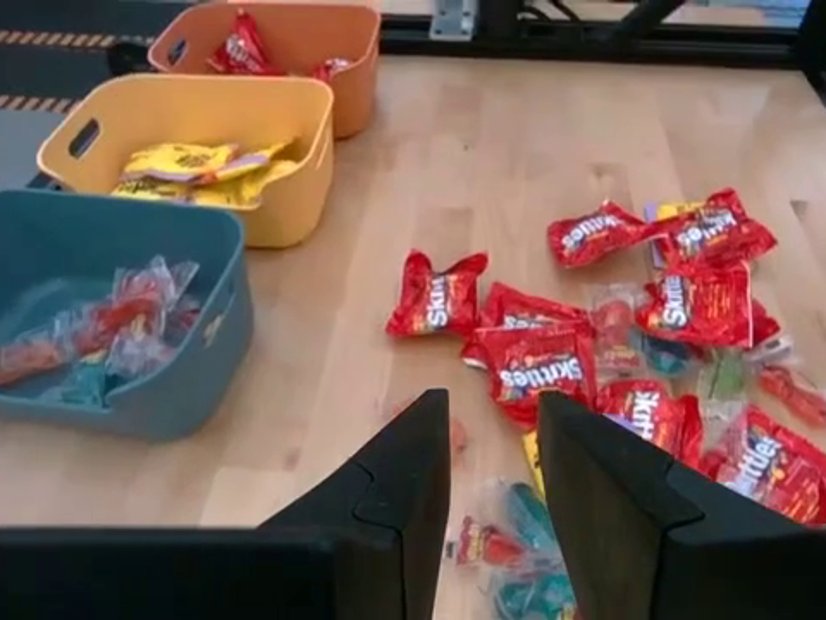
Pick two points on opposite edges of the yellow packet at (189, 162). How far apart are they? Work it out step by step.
True size: about 8.6 cm
Edges: (128, 162), (228, 162)
Size in pixels = 228 - 128 = 100 px
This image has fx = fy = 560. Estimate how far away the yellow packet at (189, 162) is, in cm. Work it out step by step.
Depth = focal length * true size / size in pixels = 560 * 8.6 / 100 = 48.2 cm
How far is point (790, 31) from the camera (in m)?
0.664
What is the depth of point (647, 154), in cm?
54.1
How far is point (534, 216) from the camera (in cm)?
48.1
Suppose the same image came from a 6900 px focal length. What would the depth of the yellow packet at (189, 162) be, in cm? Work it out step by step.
Depth = focal length * true size / size in pixels = 6900 * 8.6 / 100 = 593.4 cm
